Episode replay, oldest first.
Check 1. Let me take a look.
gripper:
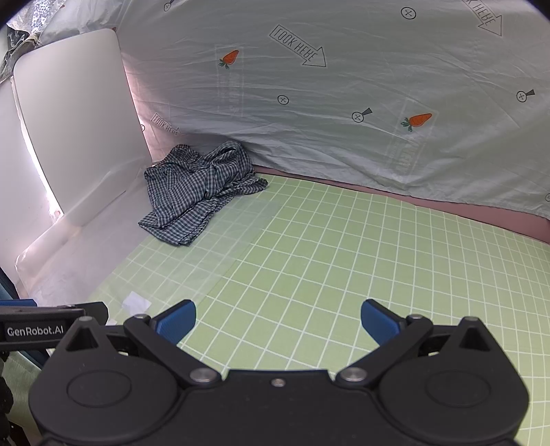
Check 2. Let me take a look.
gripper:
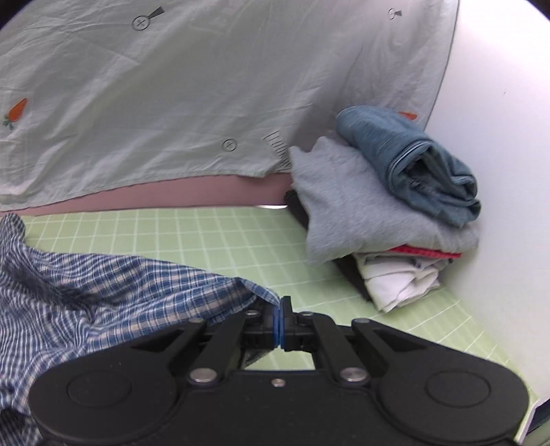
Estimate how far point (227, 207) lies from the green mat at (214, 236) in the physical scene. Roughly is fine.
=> approximately 0.11 m
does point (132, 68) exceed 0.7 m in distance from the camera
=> no
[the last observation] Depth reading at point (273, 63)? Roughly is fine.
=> approximately 0.38 m
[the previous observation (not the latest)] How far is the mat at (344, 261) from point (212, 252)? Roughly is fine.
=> approximately 0.26 m
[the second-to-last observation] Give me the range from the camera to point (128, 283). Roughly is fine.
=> approximately 0.45 m
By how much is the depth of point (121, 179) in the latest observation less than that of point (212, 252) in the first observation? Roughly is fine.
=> 0.10 m
